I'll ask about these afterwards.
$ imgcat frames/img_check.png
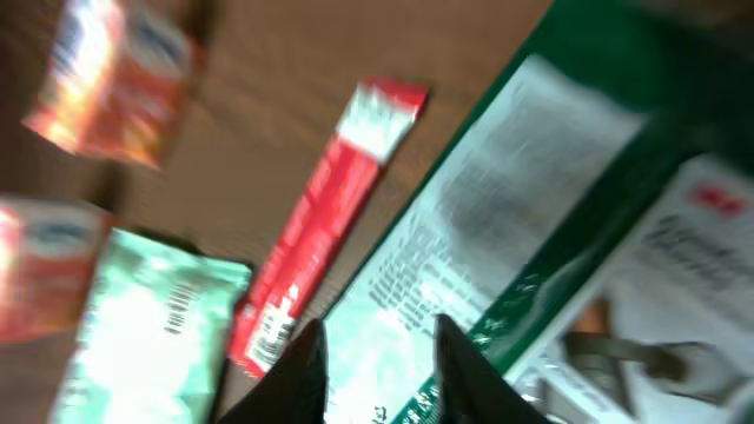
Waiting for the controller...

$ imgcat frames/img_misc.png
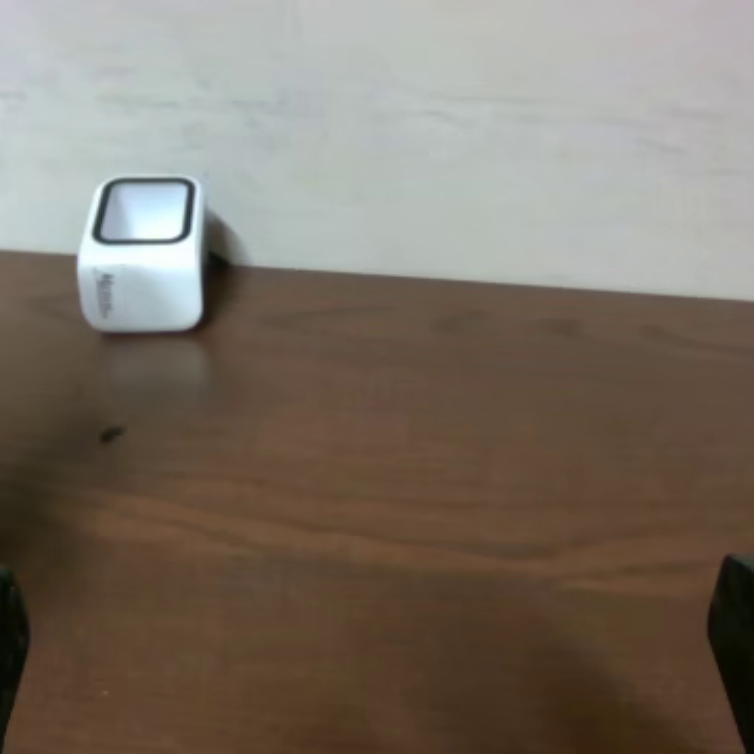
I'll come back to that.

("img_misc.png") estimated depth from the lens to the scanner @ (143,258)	478 mm
